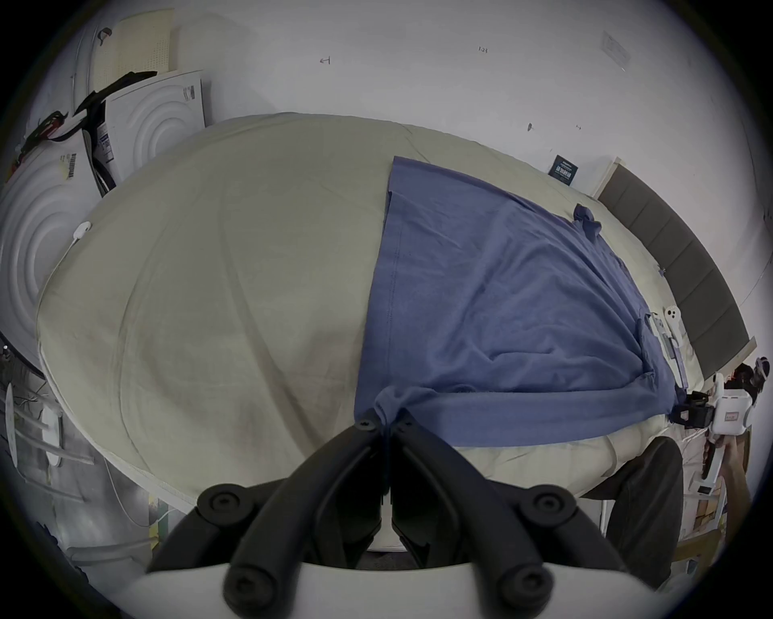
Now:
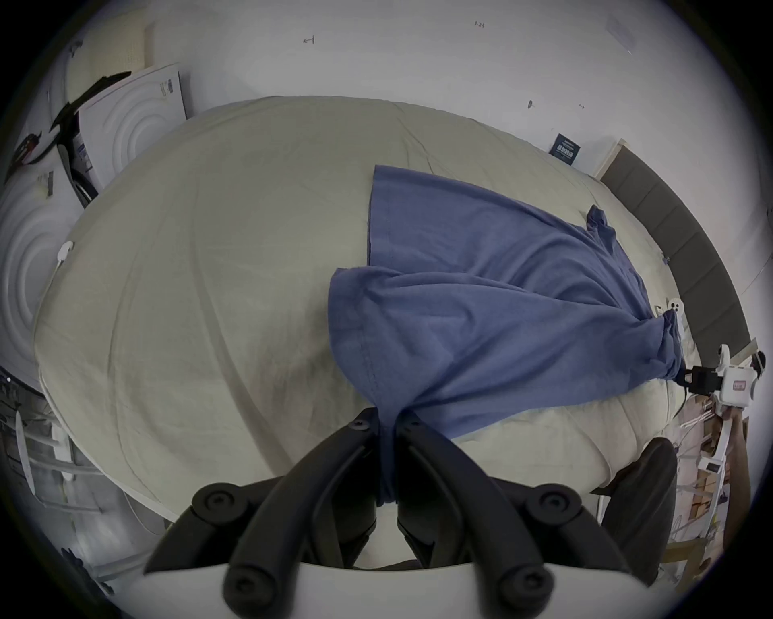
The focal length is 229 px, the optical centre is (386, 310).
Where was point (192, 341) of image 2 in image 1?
[216, 303]
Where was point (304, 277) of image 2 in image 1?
[326, 257]
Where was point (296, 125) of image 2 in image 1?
[314, 138]
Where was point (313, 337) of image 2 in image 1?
[332, 303]
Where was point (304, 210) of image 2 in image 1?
[325, 206]
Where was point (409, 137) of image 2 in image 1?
[417, 154]
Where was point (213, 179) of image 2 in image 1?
[240, 177]
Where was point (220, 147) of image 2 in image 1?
[243, 151]
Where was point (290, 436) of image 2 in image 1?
[304, 389]
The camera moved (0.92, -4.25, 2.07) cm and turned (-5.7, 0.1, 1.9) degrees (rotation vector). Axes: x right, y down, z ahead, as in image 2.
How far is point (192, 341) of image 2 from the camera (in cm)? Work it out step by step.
Same point in image 1: (216, 303)
Lens distortion: too large to triangulate
Depth ≈ 14.1 cm
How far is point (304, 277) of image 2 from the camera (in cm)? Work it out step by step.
Same point in image 1: (326, 257)
Lens distortion: small
Corrected for the turn = (326, 257) rotated by (5.7, -0.1, -1.9) degrees = (322, 234)
Shift in y = 234 - 277 = -43 px
Pixels from centre = 234 - 310 = -76 px
Depth = (focal length · move down - pixels from centre · move ahead) / shift = (229 · (-4.25) - (-76) · 2.07) / (-43) = (-973.25 - (-157.32)) / (-43) = -815.93 / (-43) = 19.0 cm
